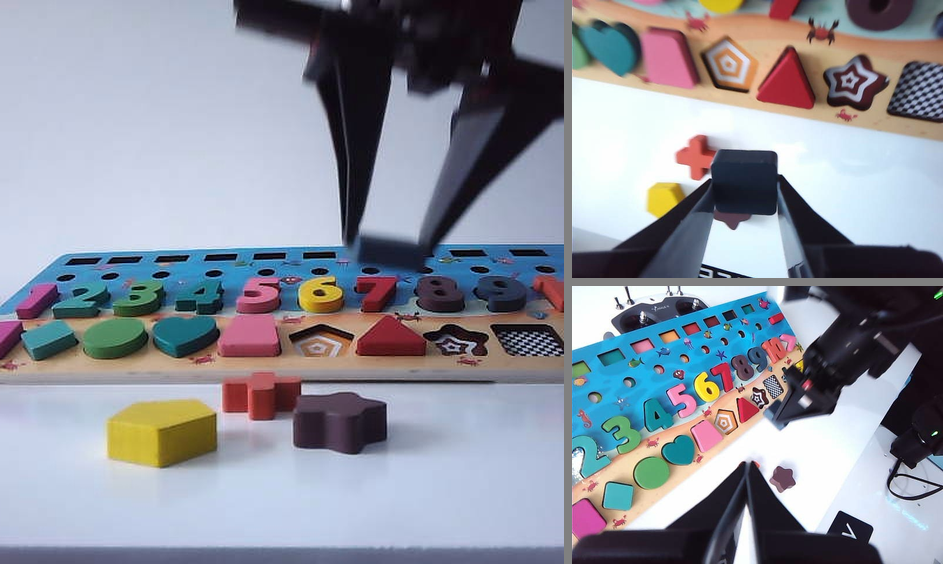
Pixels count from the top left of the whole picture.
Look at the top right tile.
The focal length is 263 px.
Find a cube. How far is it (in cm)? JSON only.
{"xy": [744, 181], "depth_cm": 11.9}
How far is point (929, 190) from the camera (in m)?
0.182
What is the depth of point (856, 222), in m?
0.204
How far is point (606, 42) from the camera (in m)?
0.174
